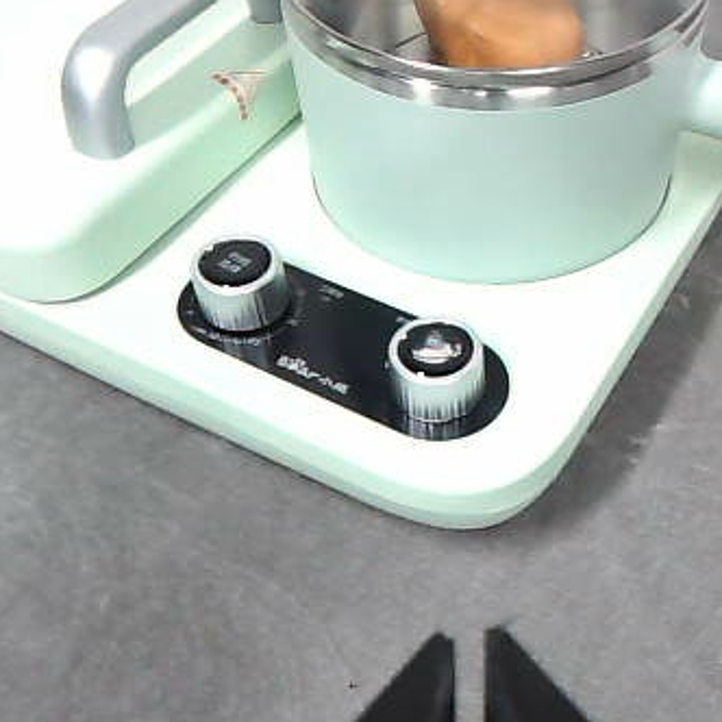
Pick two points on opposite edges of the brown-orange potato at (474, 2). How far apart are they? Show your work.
Real span ≈ 6.0 cm
Edge pixels: (416, 2), (570, 2)
Span in pixels = 570 − 416 = 154 px
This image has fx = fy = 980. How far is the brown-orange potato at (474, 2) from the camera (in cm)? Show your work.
Distance from the camera = focal length × real span / span in pixels = 980 × 6.0 / 154 = 38.2 cm
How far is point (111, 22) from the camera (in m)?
0.362
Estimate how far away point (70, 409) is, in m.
0.414
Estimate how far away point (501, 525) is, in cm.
37.8
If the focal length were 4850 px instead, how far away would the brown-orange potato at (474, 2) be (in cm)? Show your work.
Distance from the camera = focal length × real span / span in pixels = 4850 × 6.0 / 154 = 189.0 cm
